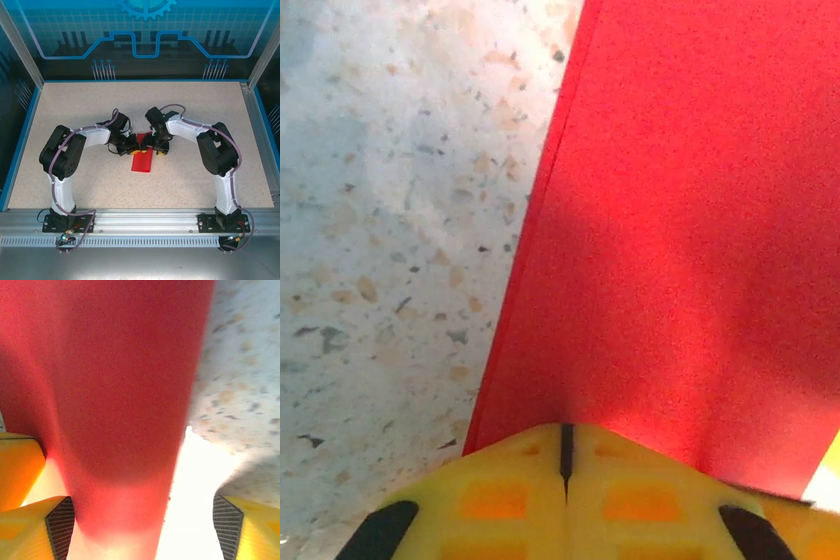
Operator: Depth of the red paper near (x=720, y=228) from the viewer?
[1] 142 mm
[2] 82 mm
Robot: [2] 82 mm
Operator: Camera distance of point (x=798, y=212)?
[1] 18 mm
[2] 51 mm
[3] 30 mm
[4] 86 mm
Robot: [4] 86 mm
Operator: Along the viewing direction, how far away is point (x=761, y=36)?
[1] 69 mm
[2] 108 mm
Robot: [1] 69 mm
